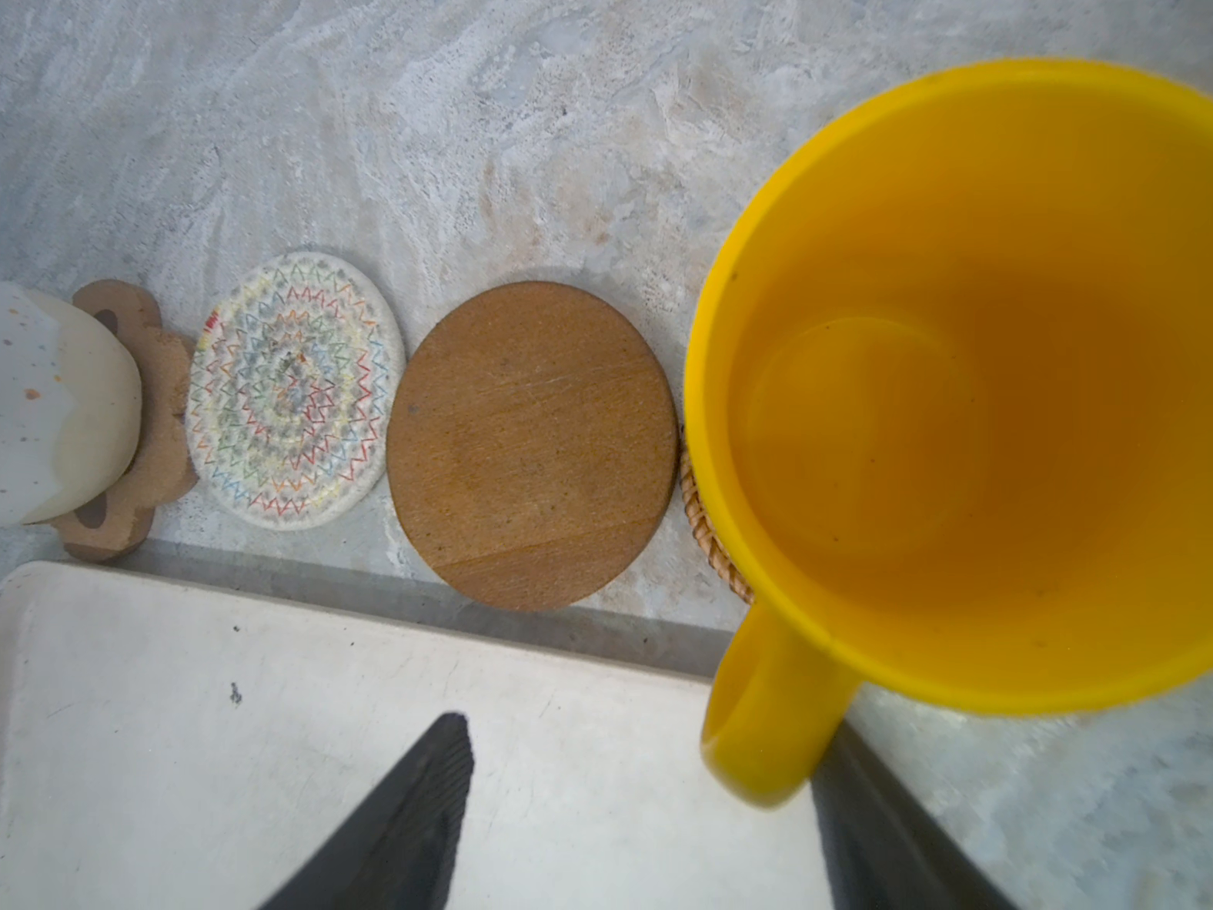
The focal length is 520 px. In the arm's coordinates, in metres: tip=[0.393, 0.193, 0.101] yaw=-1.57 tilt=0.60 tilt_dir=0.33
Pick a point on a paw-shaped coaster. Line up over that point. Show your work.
Paw-shaped coaster: pixel (155, 403)
Where the gripper would land: (689, 629)
Gap right in the image: about -0.230 m
Gap up in the image: about 0.083 m
Image right, in the arm's axes = (cos(yaw), sin(yaw)) = (cos(-1.57), sin(-1.57)) = (0.001, -1.000)
Image up, in the arm's axes = (-sin(yaw), cos(yaw)) = (1.000, 0.001)
Move = gap right * image right + gap up * image up = -0.230 * (0.001, -1.000) + 0.083 * (1.000, 0.001) = (0.083, 0.230) m
Goal = tip + move = (0.393, 0.193) + (0.083, 0.230) = (0.476, 0.423) m
Distance to move = sqrt(0.083^2 + 0.230^2) = 0.245 m
Already lined up (within 0.02 m)? 0.245 >= 0.02, so no
